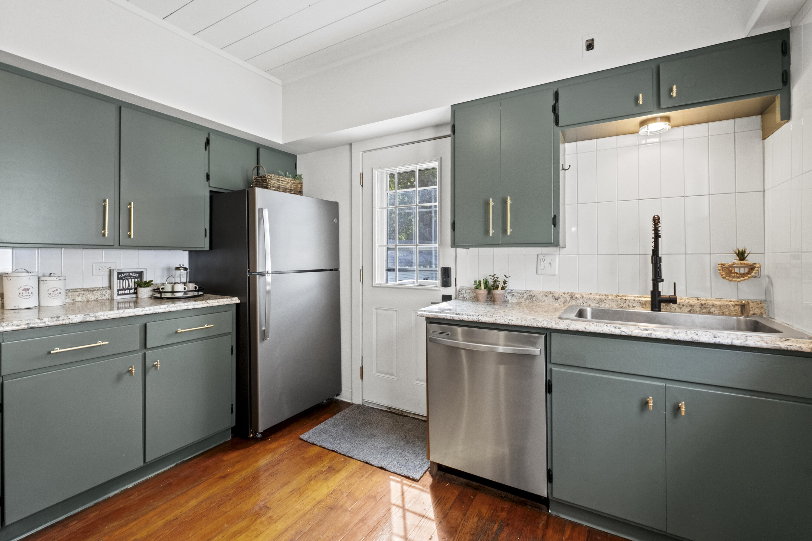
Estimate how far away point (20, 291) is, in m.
1.820
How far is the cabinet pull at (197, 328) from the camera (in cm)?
212.4
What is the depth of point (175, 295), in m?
2.344
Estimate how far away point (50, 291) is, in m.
1.914
